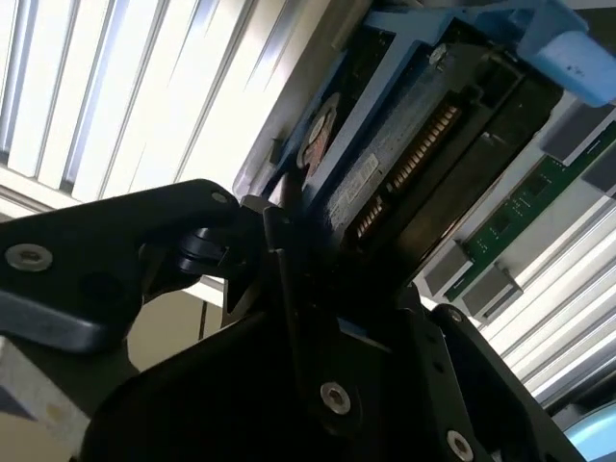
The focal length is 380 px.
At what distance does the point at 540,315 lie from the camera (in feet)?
0.987

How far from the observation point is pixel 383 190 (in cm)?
9.9

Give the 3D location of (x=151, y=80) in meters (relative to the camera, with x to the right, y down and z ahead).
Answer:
(-0.089, -0.087, 0.214)

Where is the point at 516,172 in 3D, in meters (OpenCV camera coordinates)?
(0.128, -0.038, 0.233)

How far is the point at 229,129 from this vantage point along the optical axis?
228 mm

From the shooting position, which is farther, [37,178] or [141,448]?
[37,178]

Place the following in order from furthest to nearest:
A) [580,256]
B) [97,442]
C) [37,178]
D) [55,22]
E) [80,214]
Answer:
[580,256] → [37,178] → [55,22] → [80,214] → [97,442]

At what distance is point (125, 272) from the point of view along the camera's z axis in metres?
0.070

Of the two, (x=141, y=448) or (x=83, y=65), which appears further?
(x=83, y=65)

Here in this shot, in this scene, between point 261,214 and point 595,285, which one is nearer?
point 261,214

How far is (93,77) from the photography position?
0.213m

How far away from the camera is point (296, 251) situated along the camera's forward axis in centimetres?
10.7

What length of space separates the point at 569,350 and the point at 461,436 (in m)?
0.325

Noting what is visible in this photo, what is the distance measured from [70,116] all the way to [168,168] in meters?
0.062

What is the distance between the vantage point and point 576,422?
31.6 centimetres

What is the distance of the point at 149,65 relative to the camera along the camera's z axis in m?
0.210

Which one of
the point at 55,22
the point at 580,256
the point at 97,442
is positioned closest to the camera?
the point at 97,442

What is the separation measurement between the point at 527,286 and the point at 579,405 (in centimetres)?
14.3

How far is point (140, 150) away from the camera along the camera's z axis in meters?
0.235

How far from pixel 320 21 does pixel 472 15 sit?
127 mm

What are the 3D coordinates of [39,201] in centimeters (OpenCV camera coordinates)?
(-18.3, -2.2, 25.6)
